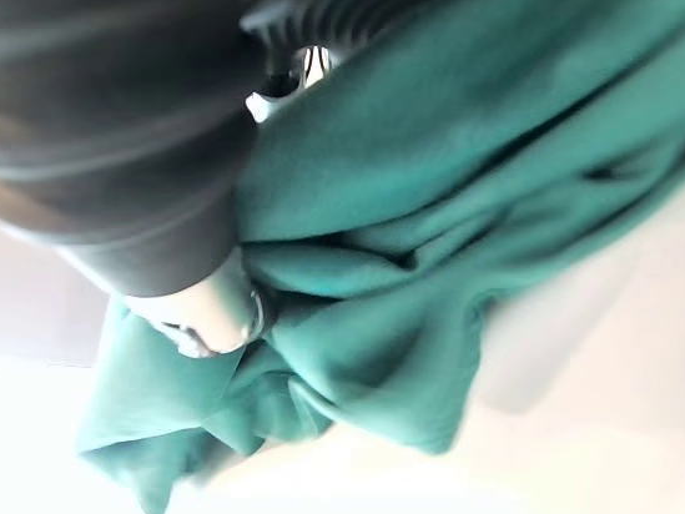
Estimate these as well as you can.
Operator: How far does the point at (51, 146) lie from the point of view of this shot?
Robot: 4.4 cm
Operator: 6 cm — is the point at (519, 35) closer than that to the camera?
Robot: No
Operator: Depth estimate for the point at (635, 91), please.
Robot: 7.8 cm
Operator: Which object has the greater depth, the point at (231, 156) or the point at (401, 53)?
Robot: The point at (401, 53)
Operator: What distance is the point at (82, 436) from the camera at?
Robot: 17.6 cm
